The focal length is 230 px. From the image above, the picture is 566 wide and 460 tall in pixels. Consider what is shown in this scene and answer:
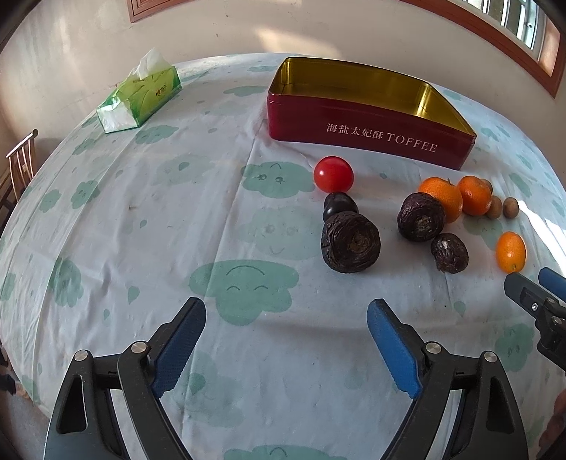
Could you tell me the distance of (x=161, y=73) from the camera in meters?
0.275

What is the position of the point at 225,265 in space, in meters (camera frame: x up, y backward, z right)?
(-0.024, -0.147, -0.038)

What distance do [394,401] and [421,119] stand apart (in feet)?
0.746

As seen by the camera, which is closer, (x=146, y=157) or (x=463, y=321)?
(x=463, y=321)

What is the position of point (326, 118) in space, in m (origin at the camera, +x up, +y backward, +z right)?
(0.103, -0.189, 0.039)

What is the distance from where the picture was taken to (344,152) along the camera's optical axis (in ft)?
0.685

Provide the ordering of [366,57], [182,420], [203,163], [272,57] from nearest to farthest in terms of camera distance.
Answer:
[182,420] < [203,163] < [272,57] < [366,57]

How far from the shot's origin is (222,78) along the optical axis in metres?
0.349

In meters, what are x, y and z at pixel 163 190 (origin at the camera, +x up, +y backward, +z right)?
(0.038, -0.188, -0.110)

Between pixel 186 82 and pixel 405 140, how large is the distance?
1.354ft

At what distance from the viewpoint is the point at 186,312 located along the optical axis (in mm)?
93

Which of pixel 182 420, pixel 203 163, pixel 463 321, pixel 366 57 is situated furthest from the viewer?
pixel 366 57

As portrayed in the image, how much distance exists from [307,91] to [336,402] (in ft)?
1.199

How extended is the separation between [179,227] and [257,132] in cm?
13.3

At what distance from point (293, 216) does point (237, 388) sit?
4.82 inches

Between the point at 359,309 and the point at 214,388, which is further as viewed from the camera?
the point at 359,309

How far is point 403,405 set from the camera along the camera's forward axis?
0.091 metres

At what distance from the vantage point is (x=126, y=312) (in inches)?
4.94

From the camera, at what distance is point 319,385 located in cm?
10.4

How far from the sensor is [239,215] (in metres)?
0.169

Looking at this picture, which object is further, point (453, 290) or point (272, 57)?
point (272, 57)

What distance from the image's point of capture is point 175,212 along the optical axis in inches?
6.79

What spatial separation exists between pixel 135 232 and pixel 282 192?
0.130m
